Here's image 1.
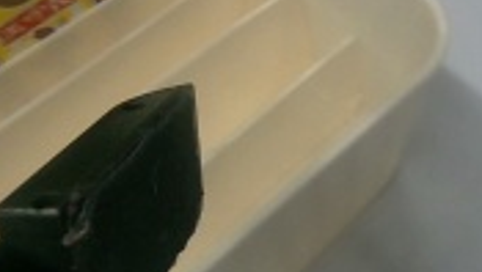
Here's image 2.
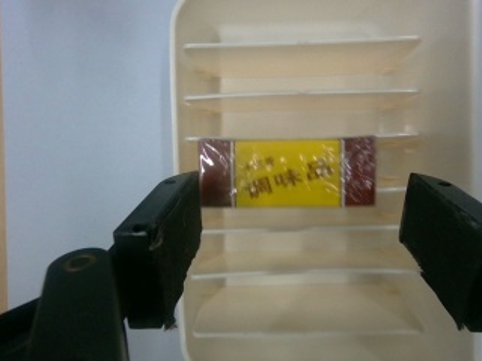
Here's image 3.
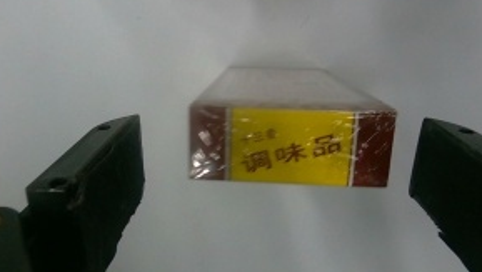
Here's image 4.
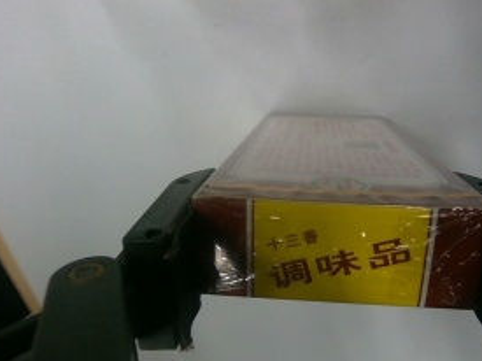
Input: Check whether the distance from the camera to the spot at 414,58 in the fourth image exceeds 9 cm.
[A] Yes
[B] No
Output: A
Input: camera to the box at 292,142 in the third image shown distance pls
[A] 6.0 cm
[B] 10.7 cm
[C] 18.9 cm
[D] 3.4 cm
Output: B
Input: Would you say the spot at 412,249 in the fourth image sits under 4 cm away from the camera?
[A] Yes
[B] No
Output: B
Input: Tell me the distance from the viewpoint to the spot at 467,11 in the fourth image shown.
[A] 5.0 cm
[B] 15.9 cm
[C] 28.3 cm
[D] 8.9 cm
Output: B
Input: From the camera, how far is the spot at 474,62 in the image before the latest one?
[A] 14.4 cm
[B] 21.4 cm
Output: B
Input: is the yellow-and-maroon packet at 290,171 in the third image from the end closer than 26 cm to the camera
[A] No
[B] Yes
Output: B
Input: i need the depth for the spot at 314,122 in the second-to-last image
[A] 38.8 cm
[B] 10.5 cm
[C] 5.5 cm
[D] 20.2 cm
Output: B
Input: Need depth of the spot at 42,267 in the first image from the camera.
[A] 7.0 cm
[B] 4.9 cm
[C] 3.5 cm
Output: A
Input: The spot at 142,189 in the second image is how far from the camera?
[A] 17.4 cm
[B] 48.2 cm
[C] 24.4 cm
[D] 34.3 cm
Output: C
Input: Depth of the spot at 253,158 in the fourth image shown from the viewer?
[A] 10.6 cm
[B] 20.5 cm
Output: A
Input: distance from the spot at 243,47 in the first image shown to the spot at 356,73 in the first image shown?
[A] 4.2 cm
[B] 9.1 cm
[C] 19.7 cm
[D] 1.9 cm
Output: A
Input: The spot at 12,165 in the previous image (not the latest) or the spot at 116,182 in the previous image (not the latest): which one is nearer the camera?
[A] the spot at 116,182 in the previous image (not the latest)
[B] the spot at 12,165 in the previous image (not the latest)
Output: A
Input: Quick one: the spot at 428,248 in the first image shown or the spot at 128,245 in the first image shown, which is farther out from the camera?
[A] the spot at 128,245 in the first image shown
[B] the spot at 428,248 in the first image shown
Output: B
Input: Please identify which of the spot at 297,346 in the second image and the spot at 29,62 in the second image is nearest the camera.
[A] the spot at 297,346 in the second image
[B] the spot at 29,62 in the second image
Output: A
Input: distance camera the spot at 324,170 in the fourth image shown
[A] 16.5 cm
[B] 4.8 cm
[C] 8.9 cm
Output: C
